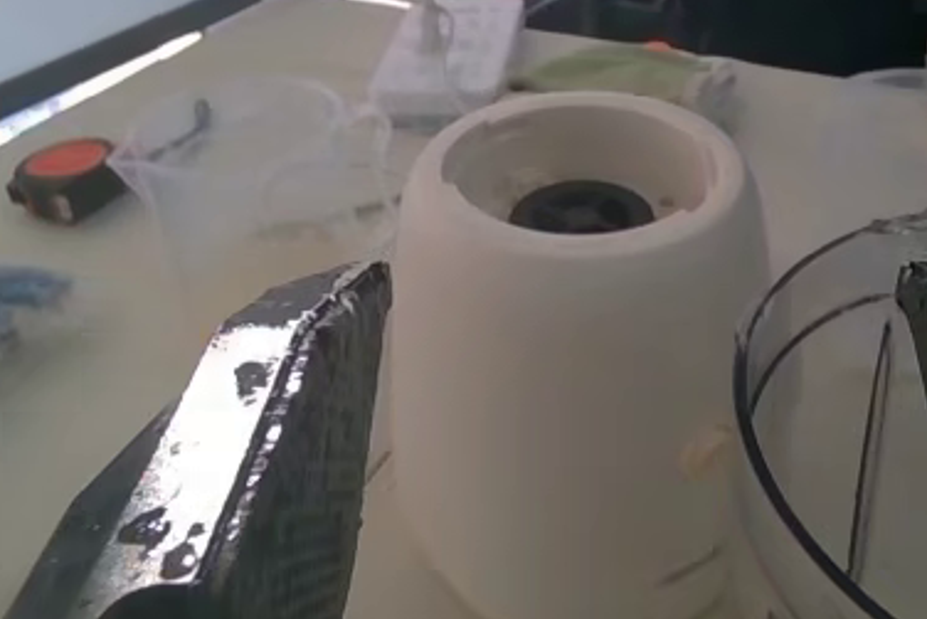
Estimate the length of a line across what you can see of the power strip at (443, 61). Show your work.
True span ≈ 9.1 cm
Edges: (380, 61), (511, 61)
Apparent span = 511 - 380 = 131 px
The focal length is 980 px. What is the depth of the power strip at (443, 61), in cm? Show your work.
Distance from the camera = focal length * true span / apparent span = 980 * 9.1 / 131 = 68.1 cm
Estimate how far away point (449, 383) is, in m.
0.29
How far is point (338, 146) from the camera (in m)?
0.44
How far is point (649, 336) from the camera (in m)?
0.27
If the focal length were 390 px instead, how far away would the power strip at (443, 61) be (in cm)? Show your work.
Distance from the camera = focal length * true span / apparent span = 390 * 9.1 / 131 = 27.1 cm
